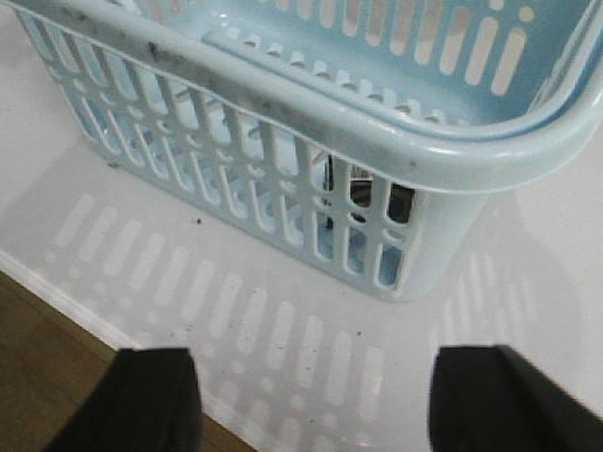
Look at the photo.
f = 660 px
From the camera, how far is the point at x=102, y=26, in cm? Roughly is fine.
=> The point at x=102, y=26 has a depth from the camera of 26 centimeters.
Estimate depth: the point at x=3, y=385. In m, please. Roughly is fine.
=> The point at x=3, y=385 is at a depth of 1.20 meters.
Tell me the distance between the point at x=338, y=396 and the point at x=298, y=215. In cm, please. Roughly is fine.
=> The actual distance between the point at x=338, y=396 and the point at x=298, y=215 is close to 10 centimeters.
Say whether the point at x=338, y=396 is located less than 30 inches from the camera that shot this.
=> Yes.
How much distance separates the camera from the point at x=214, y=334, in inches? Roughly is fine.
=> Seen from the camera, the point at x=214, y=334 lies at a depth of 15 inches.
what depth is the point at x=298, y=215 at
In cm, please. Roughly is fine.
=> The z-distance from the camera to the point at x=298, y=215 is 37 centimeters.
